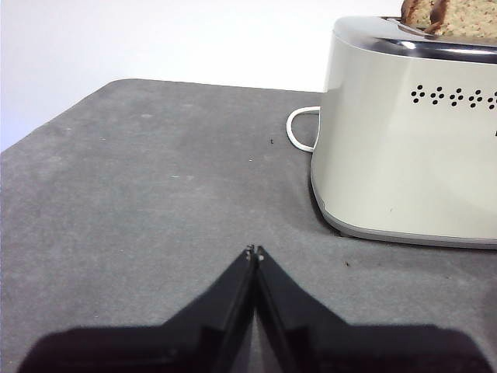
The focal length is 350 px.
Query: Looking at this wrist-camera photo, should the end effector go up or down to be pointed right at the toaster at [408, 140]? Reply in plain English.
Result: Looks like up.
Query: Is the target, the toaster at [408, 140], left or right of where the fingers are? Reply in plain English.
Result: Hmm, right.
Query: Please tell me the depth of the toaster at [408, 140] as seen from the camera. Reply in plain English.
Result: 10.5 inches, roughly.
